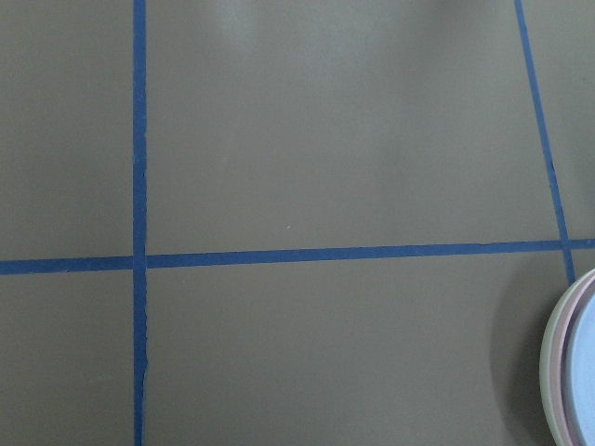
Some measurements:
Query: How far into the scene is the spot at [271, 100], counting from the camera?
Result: around 37.7 centimetres
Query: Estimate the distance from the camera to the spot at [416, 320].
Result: around 37.3 centimetres
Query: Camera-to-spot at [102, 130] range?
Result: around 33.5 centimetres
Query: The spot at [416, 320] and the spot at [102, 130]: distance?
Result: around 29.9 centimetres
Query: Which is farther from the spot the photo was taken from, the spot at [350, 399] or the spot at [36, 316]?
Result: the spot at [350, 399]
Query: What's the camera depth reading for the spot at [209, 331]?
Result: around 32.8 centimetres
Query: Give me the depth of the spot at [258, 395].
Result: around 32.9 centimetres
